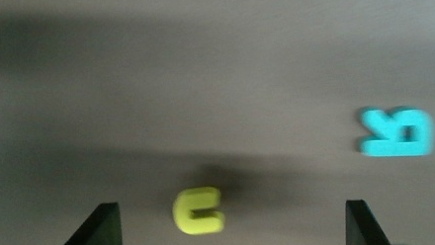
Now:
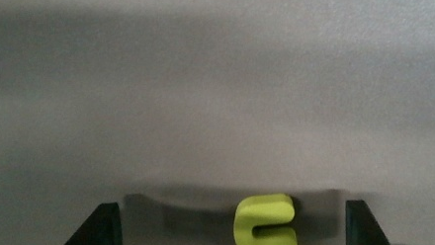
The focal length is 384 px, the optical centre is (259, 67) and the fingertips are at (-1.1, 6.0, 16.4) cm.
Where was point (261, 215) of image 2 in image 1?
[195, 202]
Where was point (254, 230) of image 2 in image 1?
[190, 213]
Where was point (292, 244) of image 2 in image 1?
[219, 223]
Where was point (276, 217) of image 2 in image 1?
[206, 203]
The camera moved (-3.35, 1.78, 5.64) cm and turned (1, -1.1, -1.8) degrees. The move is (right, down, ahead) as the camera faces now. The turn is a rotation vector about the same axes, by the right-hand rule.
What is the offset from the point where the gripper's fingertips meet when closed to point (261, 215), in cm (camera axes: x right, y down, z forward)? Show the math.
In image 1: (195, 202)
Lens distortion: small
With the camera's turn undone = (195, 202) rotated by (-1, 1.1, 1.8) degrees = (198, 207)
Shift in x = 198 - 261 = -63 px
Pixels from centre = 198 - 259 = -61 px
Depth = (focal length * move right - pixels from centre * move ahead) / shift = (384 * (-3.35) - (-61) * 5.64) / (-63) = (-1286.4 - (-344.04)) / (-63) = -942.36 / (-63) = 15.0 cm
Right of the camera = (x - centre x) * depth / focal length = (261 - 259) * 15.0 / 384 = 0.1 cm
Down from the camera = (y - centre y) * depth / focal length = (215 - 67) * 15.0 / 384 = 5.8 cm
Offset = (right, down, depth) - fingertips = (0.1, 5.8, 15.0) - (-1.1, 6.0, 16.4) = (1.2, -0.2, -1.4) cm
Would the fingertips close on that exact spot? yes
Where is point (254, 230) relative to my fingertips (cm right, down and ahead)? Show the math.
In image 1: (190, 213)
Lens distortion: small
With the camera's turn undone = (190, 213) rotated by (-1, 1.1, 1.8) degrees = (192, 218)
Shift in x = 192 - 254 = -62 px
Pixels from centre = 192 - 259 = -67 px
Depth = (focal length * move right - pixels from centre * move ahead) / shift = (384 * (-3.35) - (-67) * 5.64) / (-62) = (-1286.4 - (-377.88)) / (-62) = -908.52 / (-62) = 14.7 cm
Right of the camera = (x - centre x) * depth / focal length = (254 - 259) * 14.7 / 384 = -0.2 cm
Down from the camera = (y - centre y) * depth / focal length = (230 - 67) * 14.7 / 384 = 6.2 cm
Offset = (right, down, depth) - fingertips = (-0.2, 6.2, 14.7) - (-1.1, 6.0, 16.4) = (0.9, 0.2, -1.7) cm
Would the fingertips close on that exact spot? yes
